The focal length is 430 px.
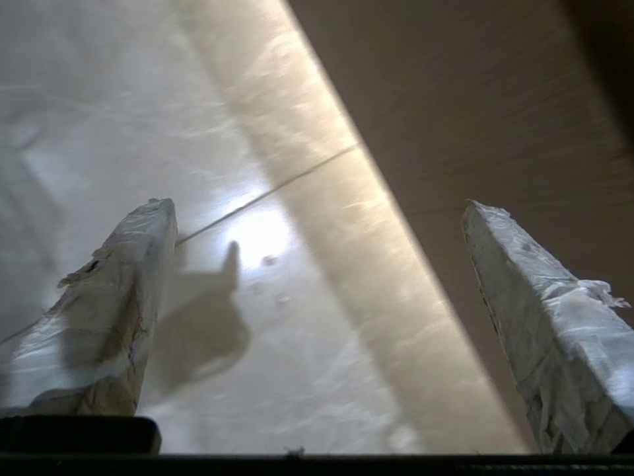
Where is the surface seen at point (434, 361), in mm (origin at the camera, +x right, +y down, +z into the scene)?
(184, 194, 683)

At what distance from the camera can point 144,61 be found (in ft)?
1.941

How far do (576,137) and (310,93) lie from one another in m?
0.474

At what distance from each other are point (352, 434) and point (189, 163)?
473 millimetres

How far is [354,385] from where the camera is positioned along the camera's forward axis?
65.2cm

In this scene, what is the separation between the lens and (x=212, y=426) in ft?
1.977

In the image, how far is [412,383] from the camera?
26.49 inches

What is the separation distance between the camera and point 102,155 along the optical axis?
0.577m

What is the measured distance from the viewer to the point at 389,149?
404mm

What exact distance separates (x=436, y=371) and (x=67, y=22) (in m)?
0.750

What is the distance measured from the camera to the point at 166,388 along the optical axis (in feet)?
1.935

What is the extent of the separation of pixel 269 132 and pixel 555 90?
1.505ft

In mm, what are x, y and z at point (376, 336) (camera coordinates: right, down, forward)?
(89, 151, 660)

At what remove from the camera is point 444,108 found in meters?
0.300

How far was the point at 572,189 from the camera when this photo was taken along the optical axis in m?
0.245

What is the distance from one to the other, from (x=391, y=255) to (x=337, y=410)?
250 millimetres

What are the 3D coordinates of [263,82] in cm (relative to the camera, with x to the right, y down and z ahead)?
(-8.1, -23.1, 63.0)

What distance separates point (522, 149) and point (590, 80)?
2.34 inches

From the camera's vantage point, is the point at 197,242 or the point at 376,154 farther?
the point at 197,242

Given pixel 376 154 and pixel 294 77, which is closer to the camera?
pixel 376 154

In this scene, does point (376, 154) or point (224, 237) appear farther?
point (224, 237)
